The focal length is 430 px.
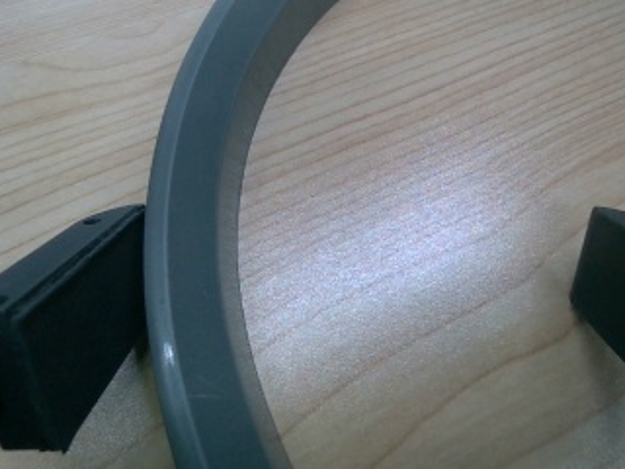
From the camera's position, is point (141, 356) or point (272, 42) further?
point (272, 42)

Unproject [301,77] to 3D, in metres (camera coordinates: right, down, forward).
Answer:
(-0.003, -0.044, 0.120)

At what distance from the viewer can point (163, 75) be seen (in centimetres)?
12.2

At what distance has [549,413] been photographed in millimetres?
84

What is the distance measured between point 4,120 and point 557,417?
15.3 cm

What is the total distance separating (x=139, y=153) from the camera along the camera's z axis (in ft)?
0.369

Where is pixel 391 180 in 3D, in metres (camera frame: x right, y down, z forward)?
(0.020, -0.014, 0.106)

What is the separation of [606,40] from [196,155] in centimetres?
12.6

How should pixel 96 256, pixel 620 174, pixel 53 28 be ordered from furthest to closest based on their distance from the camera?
pixel 53 28 → pixel 620 174 → pixel 96 256

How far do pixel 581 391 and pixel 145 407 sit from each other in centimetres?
9.1

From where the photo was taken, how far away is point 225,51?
9.2 cm

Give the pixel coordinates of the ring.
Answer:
(198, 245)

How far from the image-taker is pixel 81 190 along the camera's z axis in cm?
10.9

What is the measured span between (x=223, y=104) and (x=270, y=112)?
0.029m

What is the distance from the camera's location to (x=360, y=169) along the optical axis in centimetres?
10.8

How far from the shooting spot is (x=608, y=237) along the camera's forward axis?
0.074 m

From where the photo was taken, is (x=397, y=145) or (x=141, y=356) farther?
(x=397, y=145)

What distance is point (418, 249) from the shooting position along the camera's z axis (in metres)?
0.099
